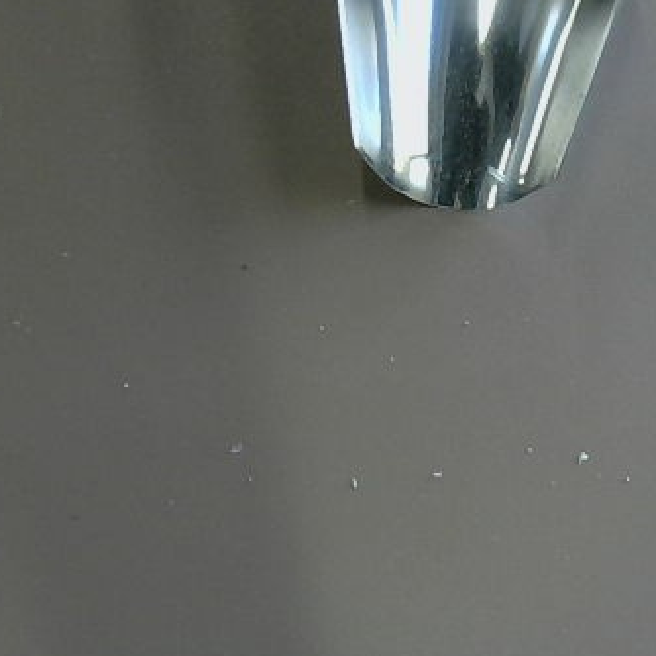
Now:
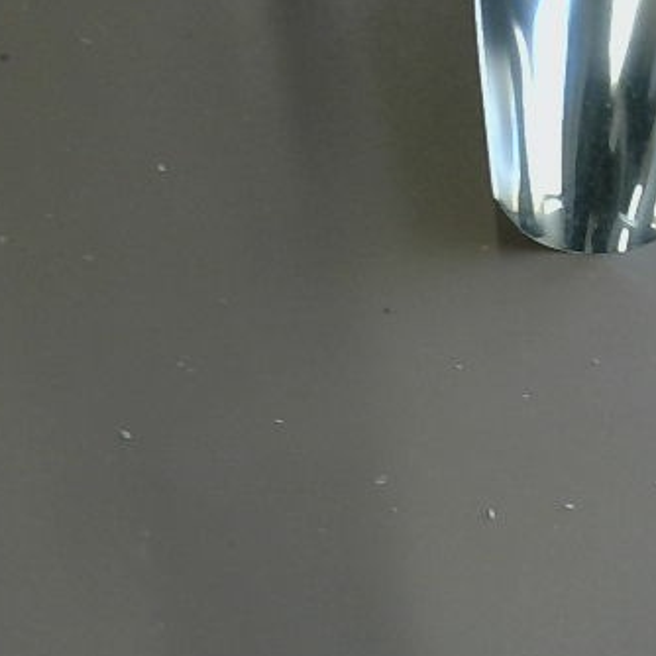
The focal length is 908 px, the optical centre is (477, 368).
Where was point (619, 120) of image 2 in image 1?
[488, 72]
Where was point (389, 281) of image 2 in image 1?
[248, 236]
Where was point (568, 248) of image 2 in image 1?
[437, 203]
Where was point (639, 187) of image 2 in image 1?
[509, 141]
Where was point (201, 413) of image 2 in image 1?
[41, 376]
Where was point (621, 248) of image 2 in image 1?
[491, 204]
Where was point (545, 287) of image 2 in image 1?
[413, 245]
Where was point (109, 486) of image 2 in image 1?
out of view
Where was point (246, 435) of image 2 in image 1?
[91, 399]
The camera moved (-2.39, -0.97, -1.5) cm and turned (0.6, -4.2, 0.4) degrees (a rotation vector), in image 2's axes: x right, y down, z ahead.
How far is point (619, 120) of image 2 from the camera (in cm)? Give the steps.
Match in image 1: (488, 72)
Lens distortion: small
With the camera's turn undone = (488, 72) rotated by (-0.6, 4.2, -0.4) degrees = (553, 81)
Disparity in x = 553 - 619 = -66 px
Pixels from centre = 553 - 477 = 76 px
Depth = (focal length · move right - pixels from centre · move ahead) / disparity = (908 · (-2.39) - 76 · (-1.5)) / (-66) = (-2170.12 - (-114)) / (-66) = -2056.12 / (-66) = 31.2 cm
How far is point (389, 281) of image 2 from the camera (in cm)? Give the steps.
Match in image 1: (248, 236)
Lens distortion: small
With the camera's turn undone = (248, 236) rotated by (-0.6, 4.2, -0.4) degrees = (317, 249)
Disparity in x = 317 - 389 = -72 px
Pixels from centre = 317 - 477 = -160 px
Depth = (focal length · move right - pixels from centre · move ahead) / disparity = (908 · (-2.39) - (-160) · (-1.5)) / (-72) = (-2170.12 - 240) / (-72) = -2410.12 / (-72) = 33.5 cm
